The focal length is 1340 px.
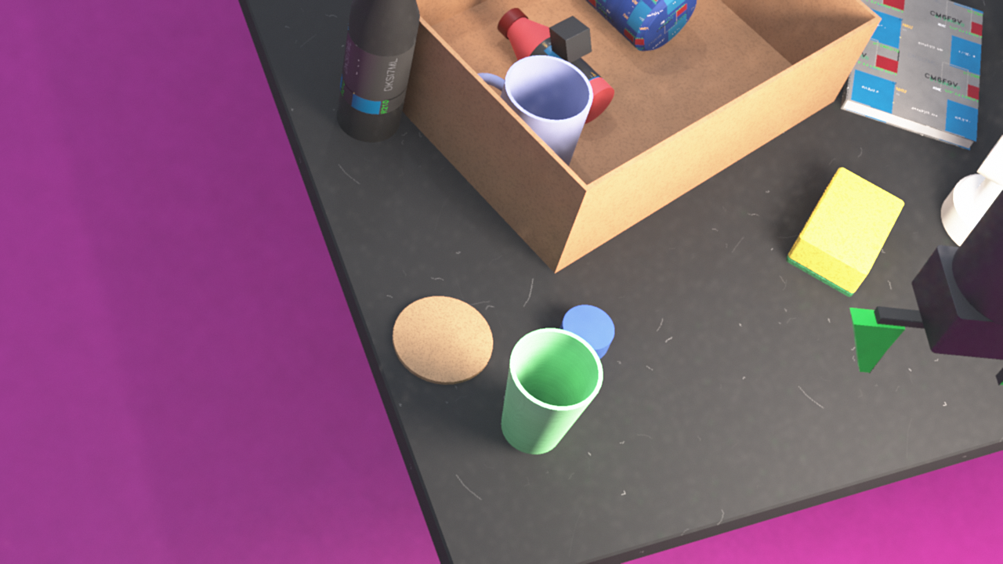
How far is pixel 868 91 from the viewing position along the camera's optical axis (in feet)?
4.565

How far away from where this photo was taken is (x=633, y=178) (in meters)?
1.156

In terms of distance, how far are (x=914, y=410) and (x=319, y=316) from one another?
3.075ft

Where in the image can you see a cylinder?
[590,327]

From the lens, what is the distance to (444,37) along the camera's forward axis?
1336 millimetres

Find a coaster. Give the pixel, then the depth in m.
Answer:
(442, 340), 1.132 m

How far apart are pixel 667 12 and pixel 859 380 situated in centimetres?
41.0

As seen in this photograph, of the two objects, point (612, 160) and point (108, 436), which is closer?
point (612, 160)

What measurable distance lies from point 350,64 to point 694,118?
1.197 ft

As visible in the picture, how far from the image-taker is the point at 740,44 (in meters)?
1.413

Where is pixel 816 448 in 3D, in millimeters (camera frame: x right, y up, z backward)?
(270, -143, -1147)

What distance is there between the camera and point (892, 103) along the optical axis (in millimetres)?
1387

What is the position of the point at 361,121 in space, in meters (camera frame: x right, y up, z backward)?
(-0.128, 0.147, -1.223)

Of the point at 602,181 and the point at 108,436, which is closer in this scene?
the point at 602,181

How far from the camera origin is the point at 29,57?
6.724ft

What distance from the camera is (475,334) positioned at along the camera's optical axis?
3.748 feet

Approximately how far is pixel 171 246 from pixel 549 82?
2.796 feet

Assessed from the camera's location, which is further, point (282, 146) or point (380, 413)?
point (282, 146)

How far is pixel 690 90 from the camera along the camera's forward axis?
1360 mm
